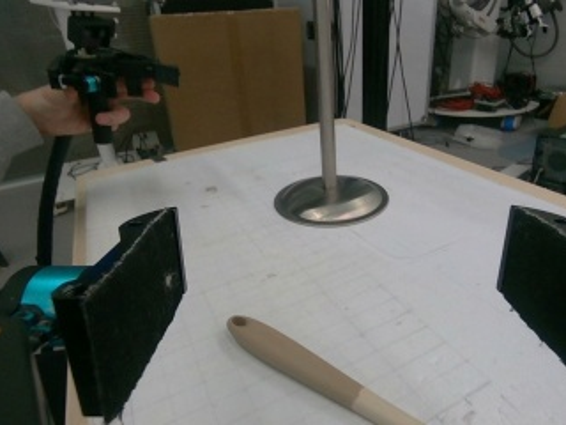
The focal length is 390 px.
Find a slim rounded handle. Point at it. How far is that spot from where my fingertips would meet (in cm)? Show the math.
Where the fingertips would meet: pixel (330, 234), depth: about 11.2 cm
Slim rounded handle: pixel (315, 367), depth: about 25.1 cm
Forward = object depth - fingertip depth = 25.1 - 11.2 = 13.9 cm
Right of the fingertips: about 0.1 cm
Down from the fingertips: about 9.5 cm
Distance = sqrt(forward^2 + right^2 + down^2) = sqrt(13.9^2 + 0.1^2 + 9.5^2) = 16.8 cm
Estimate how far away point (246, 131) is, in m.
2.109
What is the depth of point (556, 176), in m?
1.585
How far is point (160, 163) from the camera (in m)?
0.683
